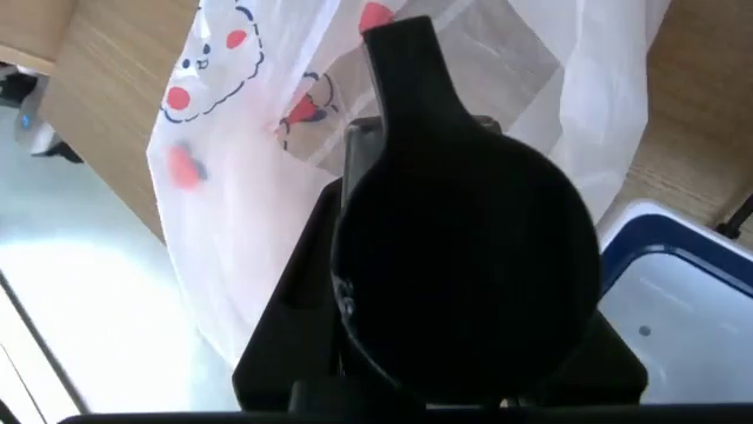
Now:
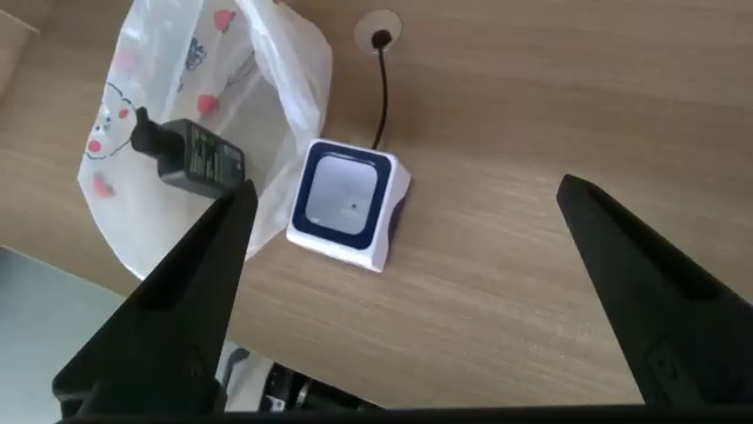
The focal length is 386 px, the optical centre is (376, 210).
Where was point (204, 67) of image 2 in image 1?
out of view
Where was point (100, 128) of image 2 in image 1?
[191, 65]
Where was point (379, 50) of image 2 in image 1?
out of view
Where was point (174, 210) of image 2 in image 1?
[295, 203]
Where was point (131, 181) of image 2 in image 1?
[235, 157]
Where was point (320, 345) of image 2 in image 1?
out of view
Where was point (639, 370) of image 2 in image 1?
on the gripper
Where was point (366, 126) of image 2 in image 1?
[712, 146]
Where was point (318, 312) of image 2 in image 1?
out of view
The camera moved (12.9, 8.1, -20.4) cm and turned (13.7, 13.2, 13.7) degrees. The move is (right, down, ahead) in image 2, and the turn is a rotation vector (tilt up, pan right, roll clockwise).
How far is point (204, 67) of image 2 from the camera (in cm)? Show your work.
In image 1: out of view, so can't triangulate
Estimated depth ≈ 47.5 cm
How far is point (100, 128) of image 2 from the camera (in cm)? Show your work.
In image 1: (191, 65)
Lens distortion: small
With the camera's turn undone = (191, 65) rotated by (-13.7, -13.2, -13.7) degrees = (56, 212)
Shift in y = 212 − 128 = 84 px
Pixels from centre = 212 − 210 = 2 px
Depth = (focal length × move down − pixels from centre × move ahead) / shift = (386 × 8.1 − 2 × (-20.4)) / 84 = (3126.6 − (-40.8)) / 84 = 3167.4 / 84 = 37.7 cm
